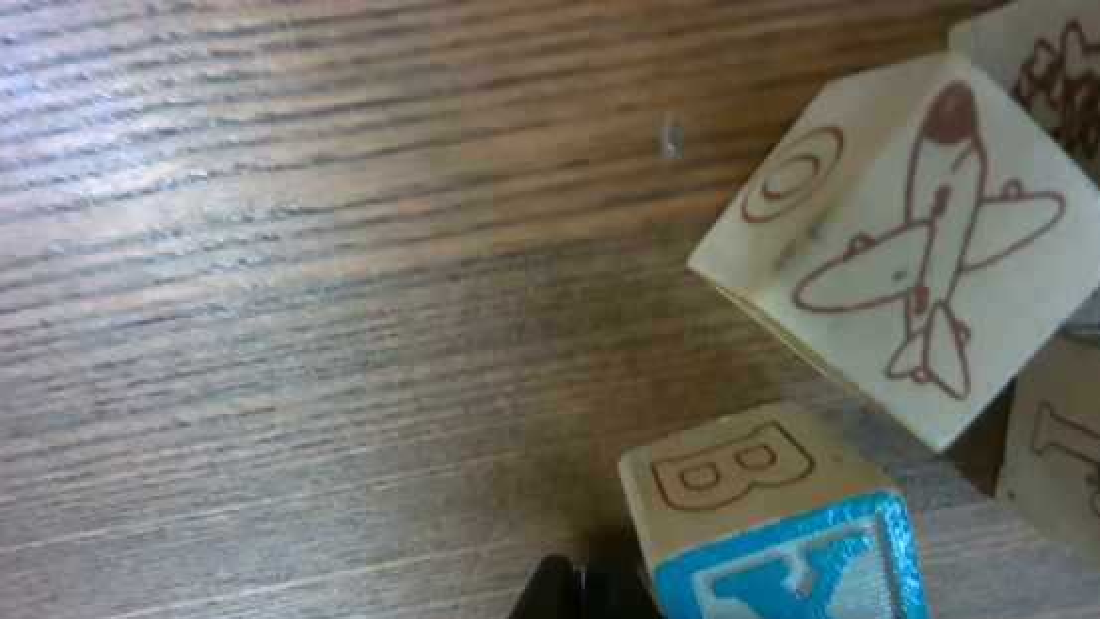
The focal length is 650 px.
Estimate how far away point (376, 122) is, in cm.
8.5
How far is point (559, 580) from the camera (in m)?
0.083
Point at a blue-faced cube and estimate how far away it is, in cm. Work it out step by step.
Pixel: (772, 524)
Edge pixels: (660, 604), (910, 529)
Size in the image = sqrt((910 - 660)^2 + (604 - 529)^2) = 261 px
Actual size ≈ 3.1 cm
Depth = focal length * actual size / size in the image = 650 * 3.1 / 261 = 7.7 cm
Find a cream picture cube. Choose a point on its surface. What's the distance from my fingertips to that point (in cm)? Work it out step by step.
Where the fingertips would meet: at (584, 588), depth ≈ 9.5 cm
Cream picture cube: at (917, 239), depth ≈ 6.3 cm
Forward = object depth - fingertip depth = 6.3 - 9.5 = -3.2 cm
Right of the fingertips ≈ 3.3 cm
Down from the fingertips ≈ -4.6 cm
Distance = sqrt(forward^2 + right^2 + down^2) = sqrt((-3.2)^2 + 3.3^2 + (-4.6)^2) = 6.5 cm
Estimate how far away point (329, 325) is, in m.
0.092
